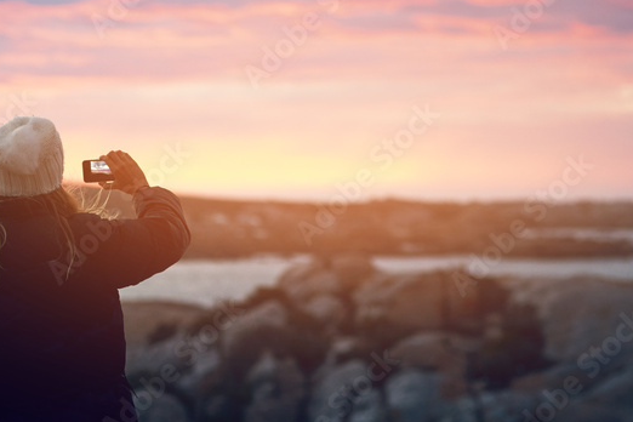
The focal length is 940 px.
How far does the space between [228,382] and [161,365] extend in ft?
9.10

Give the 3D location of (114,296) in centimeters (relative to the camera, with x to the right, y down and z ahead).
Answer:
(-69, 29, 315)

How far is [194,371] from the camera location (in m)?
25.2

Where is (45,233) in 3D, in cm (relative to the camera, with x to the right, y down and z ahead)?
(-90, 8, 308)

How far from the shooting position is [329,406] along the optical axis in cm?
2331

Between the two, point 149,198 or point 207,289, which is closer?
point 149,198

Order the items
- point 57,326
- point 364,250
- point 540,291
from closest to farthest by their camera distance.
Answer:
point 57,326
point 540,291
point 364,250

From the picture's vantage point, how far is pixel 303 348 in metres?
26.0

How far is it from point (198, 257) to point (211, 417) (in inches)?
1918

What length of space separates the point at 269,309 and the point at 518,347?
6.88m

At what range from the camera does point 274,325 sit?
85.8 feet

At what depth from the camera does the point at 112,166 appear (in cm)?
359

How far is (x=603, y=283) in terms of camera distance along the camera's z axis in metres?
29.3

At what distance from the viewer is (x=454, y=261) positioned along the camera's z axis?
6549 cm

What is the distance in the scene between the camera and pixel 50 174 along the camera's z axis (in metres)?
3.15

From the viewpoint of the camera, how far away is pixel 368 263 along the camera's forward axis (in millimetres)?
33204

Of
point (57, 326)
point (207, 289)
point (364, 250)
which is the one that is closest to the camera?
point (57, 326)

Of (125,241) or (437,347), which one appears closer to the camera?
(125,241)

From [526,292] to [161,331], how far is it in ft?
36.8

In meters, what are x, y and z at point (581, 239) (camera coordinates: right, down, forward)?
(20.09, 2.19, 73.93)

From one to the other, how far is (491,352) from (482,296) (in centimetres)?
457

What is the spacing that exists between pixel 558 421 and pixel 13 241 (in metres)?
18.7

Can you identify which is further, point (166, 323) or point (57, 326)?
point (166, 323)
